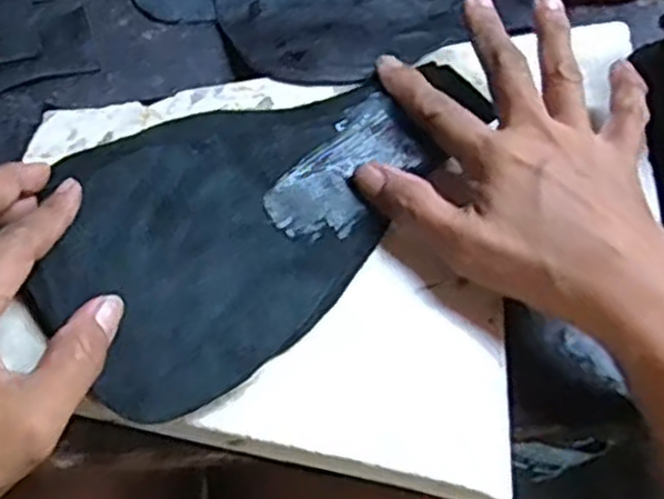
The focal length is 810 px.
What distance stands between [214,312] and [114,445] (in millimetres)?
66

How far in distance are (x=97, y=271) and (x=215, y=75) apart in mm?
146

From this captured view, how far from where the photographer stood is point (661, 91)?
0.426 m

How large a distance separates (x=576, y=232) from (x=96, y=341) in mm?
192

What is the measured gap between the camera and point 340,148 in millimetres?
375

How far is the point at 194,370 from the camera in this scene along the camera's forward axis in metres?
0.312

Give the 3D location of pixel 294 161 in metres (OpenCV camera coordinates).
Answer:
(-0.017, -0.040, 0.364)

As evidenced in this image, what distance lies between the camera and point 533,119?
371 mm

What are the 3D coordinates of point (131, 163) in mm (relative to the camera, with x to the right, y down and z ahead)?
(-88, -37, 343)

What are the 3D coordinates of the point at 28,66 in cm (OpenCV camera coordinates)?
(-15.6, -9.4, 39.3)

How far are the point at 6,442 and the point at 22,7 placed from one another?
9.81 inches

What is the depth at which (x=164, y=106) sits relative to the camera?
0.379 metres

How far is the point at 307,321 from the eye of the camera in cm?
33.1

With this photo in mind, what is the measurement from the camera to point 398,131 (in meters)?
0.393

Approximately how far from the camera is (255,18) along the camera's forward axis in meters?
0.442

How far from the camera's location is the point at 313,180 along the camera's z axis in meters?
0.364
